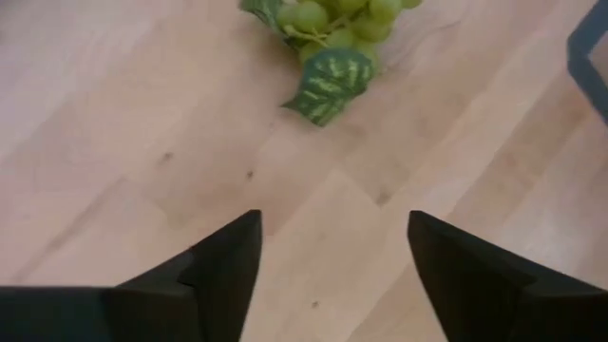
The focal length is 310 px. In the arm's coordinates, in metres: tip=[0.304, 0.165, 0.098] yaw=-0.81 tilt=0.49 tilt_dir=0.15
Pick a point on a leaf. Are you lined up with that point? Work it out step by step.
Leaf: at (327, 85)
Going straight down, the gripper lands at: (278, 210)
Offset right in the picture ≈ 0.019 m
Offset up in the picture ≈ 0.071 m
Picture right, in the arm's axes = (cos(yaw), sin(yaw)) = (cos(-0.81), sin(-0.81)) = (0.689, -0.724)
Picture up, in the arm's axes = (-sin(yaw), cos(yaw)) = (0.724, 0.689)
Move = offset right × picture right + offset up × picture up = 0.019 × (0.689, -0.724) + 0.071 × (0.724, 0.689) = (0.064, 0.035) m
Goal = tip + move = (0.304, 0.165) + (0.064, 0.035) = (0.368, 0.200) m
Distance to move = √(0.064² + 0.035²) = 0.073 m
Lined up (within 0.02 m)? 0.073 ≥ 0.02, so no
